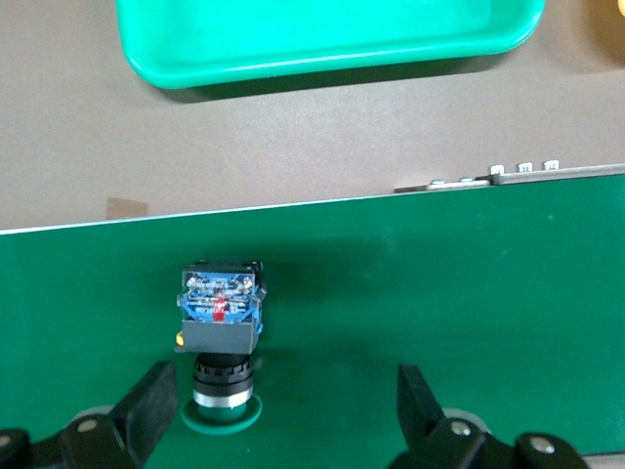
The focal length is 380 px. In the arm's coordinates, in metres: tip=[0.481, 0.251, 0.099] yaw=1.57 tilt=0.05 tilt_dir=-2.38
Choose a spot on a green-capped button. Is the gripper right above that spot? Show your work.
Green-capped button: pixel (222, 337)
Going straight down, the gripper lands at: (295, 345)
Error right in the image: about -0.031 m
Error up in the image: about 0.014 m
Image right, in the arm's axes = (cos(yaw), sin(yaw)) = (cos(1.57), sin(1.57)) = (0.001, 1.000)
Image up, in the arm's axes = (-sin(yaw), cos(yaw)) = (-1.000, 0.001)
Move = error right * image right + error up * image up = -0.031 * (0.001, 1.000) + 0.014 * (-1.000, 0.001) = (-0.014, -0.031) m
New position = tip + move = (0.481, 0.251) + (-0.014, -0.031) = (0.467, 0.220) m
Distance to move = sqrt((-0.014)^2 + (-0.031)^2) = 0.034 m
Lined up (within 0.02 m)? 0.034 >= 0.02, so no
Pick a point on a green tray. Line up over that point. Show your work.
Green tray: pixel (323, 39)
Going straight down, the gripper lands at: (295, 345)
Error right in the image: about 0.016 m
Error up in the image: about 0.180 m
Image right, in the arm's axes = (cos(yaw), sin(yaw)) = (cos(1.57), sin(1.57)) = (0.001, 1.000)
Image up, in the arm's axes = (-sin(yaw), cos(yaw)) = (-1.000, 0.001)
Move = error right * image right + error up * image up = 0.016 * (0.001, 1.000) + 0.180 * (-1.000, 0.001) = (-0.180, 0.016) m
New position = tip + move = (0.481, 0.251) + (-0.180, 0.016) = (0.301, 0.267) m
Distance to move = sqrt((-0.180)^2 + 0.016^2) = 0.181 m
Lined up before moving (within 0.02 m)? 0.181 >= 0.02, so no
